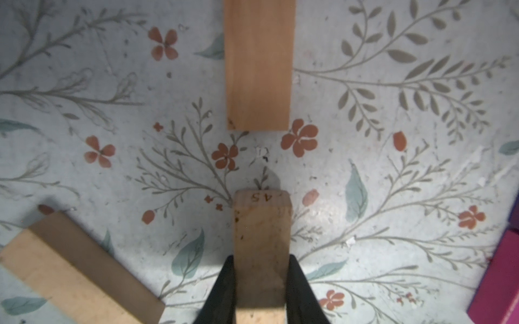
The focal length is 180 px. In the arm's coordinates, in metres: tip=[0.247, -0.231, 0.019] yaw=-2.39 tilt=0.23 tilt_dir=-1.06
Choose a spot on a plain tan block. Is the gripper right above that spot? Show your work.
Plain tan block: at (262, 225)
Spot straight below the gripper: (259, 263)
Error right in the image ≈ 0.001 m
Error up in the image ≈ 0.029 m
Image right, in the arm's axes = (cos(yaw), sin(yaw)) = (cos(-2.39), sin(-2.39)) = (-0.731, -0.683)
Image up, in the arm's axes = (-sin(yaw), cos(yaw)) = (0.683, -0.731)
Move = error right * image right + error up * image up = 0.001 * (-0.731, -0.683) + 0.029 * (0.683, -0.731) = (0.019, -0.022) m
Goal = tip + move = (0.247, -0.231) + (0.019, -0.022) = (0.266, -0.253) m
Length of the move = sqrt(0.019^2 + (-0.022)^2) = 0.029 m
Lined up (within 0.02 m)? 0.029 >= 0.02, so no
